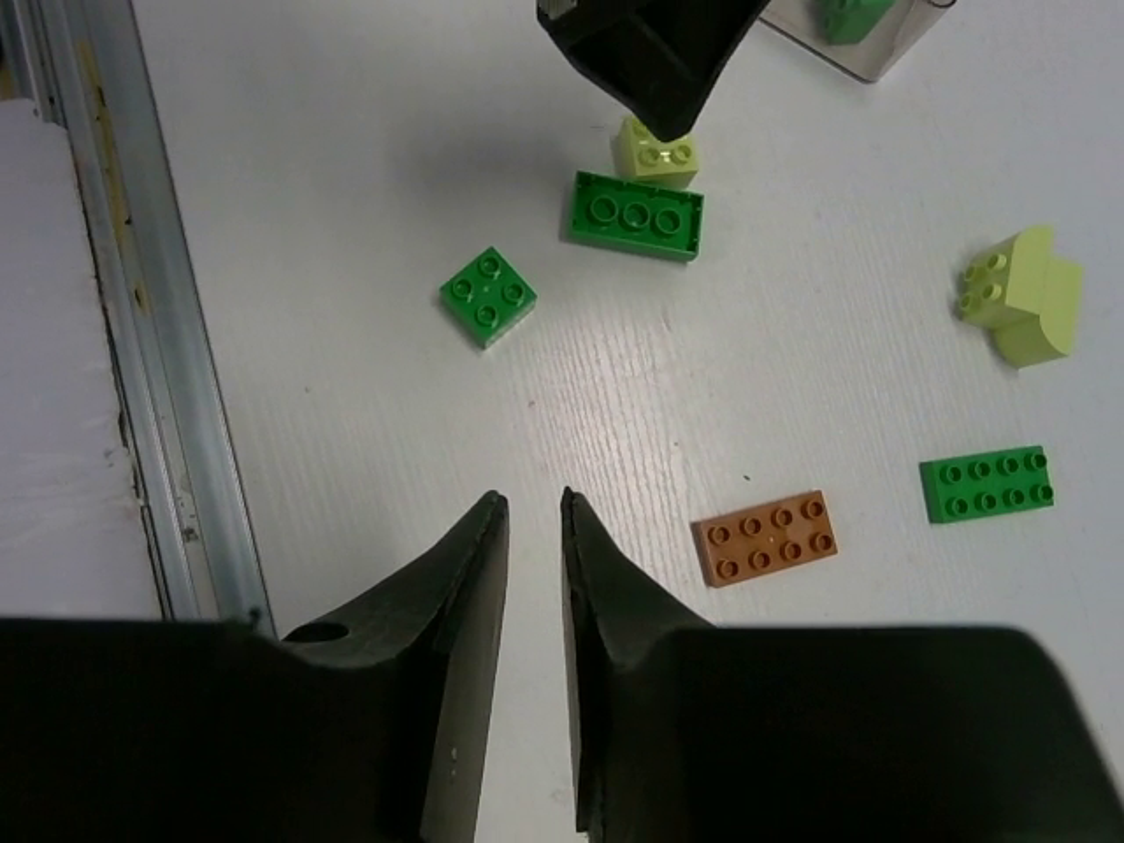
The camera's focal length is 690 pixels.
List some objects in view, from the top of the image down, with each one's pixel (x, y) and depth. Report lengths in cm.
1. green toy brick: [652, 220]; 33.6 cm
2. yellow toy brick: [1003, 285]; 33.3 cm
3. green toy brick: [1026, 294]; 33.1 cm
4. green toy brick: [489, 297]; 31.1 cm
5. yellow toy brick: [1049, 336]; 33.0 cm
6. green toy brick: [996, 483]; 34.3 cm
7. brown toy brick: [756, 541]; 32.4 cm

